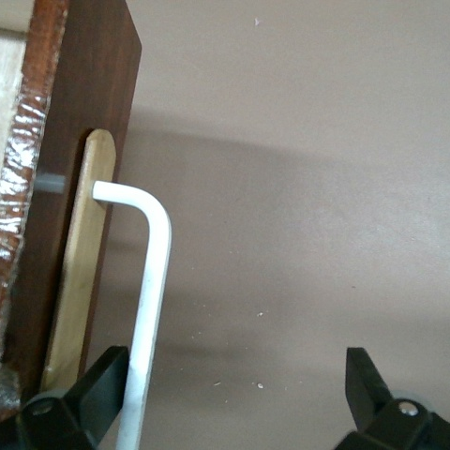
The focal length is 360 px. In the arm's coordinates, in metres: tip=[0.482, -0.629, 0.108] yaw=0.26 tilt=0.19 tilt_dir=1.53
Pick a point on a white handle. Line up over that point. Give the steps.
White handle: pixel (150, 309)
Going straight down, the gripper lands at: (240, 323)
Gap right in the picture ≈ -0.031 m
Gap up in the picture ≈ 0.030 m
Picture right, in the arm's axes = (cos(yaw), sin(yaw)) = (cos(0.26), sin(0.26)) = (0.966, 0.257)
Picture up, in the arm's axes = (-sin(yaw), cos(yaw)) = (-0.257, 0.966)
Move = gap right · picture right + gap up · picture up = -0.031 · (0.966, 0.257) + 0.030 · (-0.257, 0.966) = (-0.038, 0.021) m
Goal = tip + move = (0.482, -0.629) + (-0.038, 0.021) = (0.444, -0.608) m
Distance to move = √((-0.038)² + 0.021²) = 0.043 m
Lined up before moving (within 0.02 m)? 0.043 ≥ 0.02, so no
